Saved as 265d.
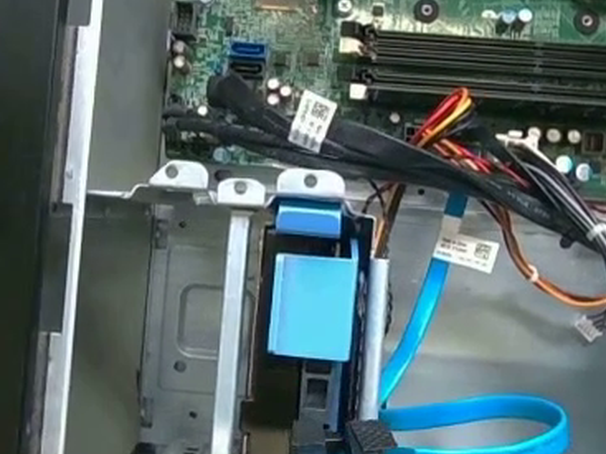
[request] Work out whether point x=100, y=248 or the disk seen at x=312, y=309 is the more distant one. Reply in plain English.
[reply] Point x=100, y=248 is the farther one.
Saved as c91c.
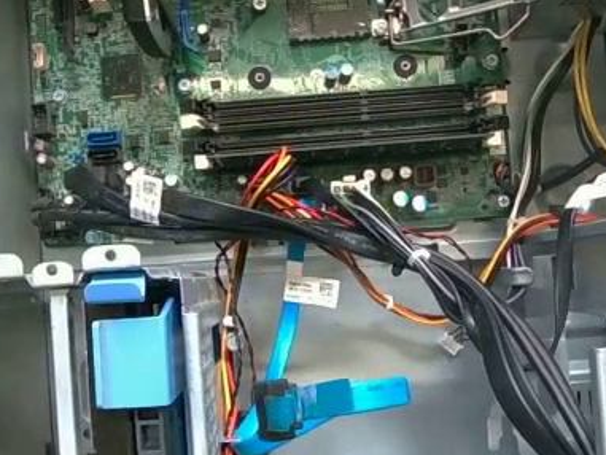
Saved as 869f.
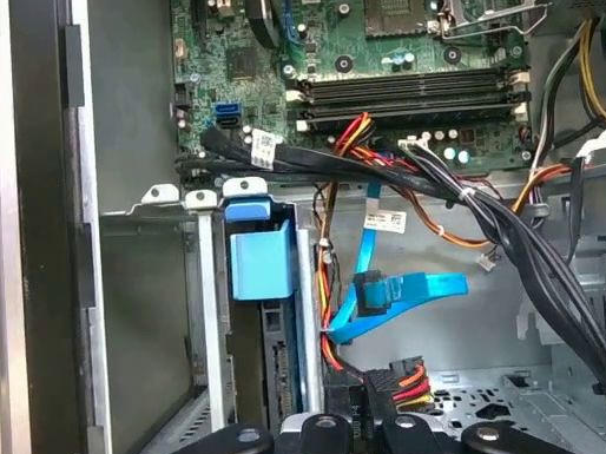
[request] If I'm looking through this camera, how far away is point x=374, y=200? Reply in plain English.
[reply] 277 mm or so.
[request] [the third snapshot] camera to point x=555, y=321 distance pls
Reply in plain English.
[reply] Maybe 205 mm.
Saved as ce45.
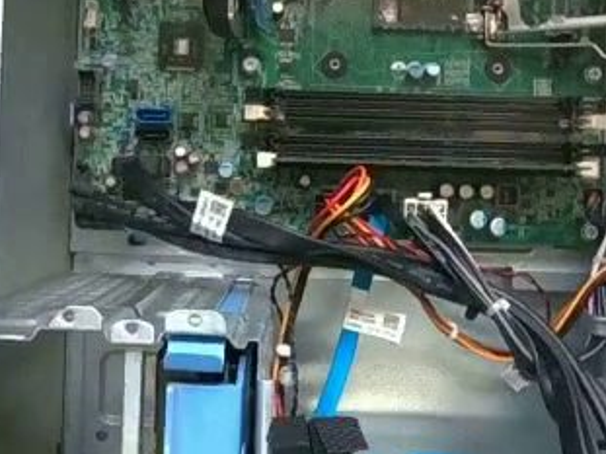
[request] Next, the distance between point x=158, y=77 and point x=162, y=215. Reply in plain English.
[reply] Close to 88 mm.
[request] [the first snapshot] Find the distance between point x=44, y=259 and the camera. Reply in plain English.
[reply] 159 mm.
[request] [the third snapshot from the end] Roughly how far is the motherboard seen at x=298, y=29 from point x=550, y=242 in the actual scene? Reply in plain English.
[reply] Best guess: 163 mm.
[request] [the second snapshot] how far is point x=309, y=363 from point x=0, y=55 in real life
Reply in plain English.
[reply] Around 218 mm, point to point.
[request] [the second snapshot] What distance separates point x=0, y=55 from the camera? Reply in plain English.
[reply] 294 mm.
